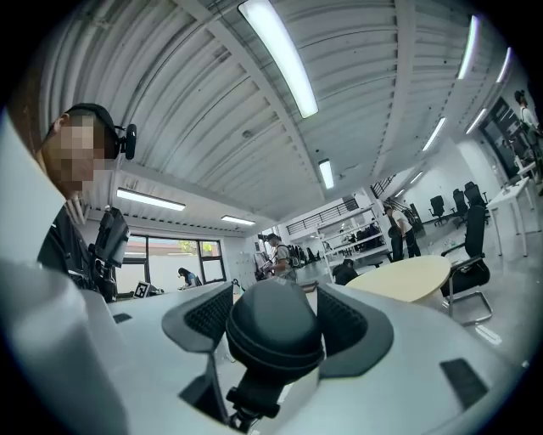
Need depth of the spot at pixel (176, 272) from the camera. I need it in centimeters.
312.5 cm

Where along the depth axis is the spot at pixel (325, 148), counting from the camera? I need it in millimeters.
2120 mm

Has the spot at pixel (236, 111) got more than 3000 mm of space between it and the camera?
nope

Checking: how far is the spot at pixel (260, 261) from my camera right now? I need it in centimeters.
556.7 cm

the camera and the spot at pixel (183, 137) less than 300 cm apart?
yep

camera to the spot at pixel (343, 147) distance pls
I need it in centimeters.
217.7 cm

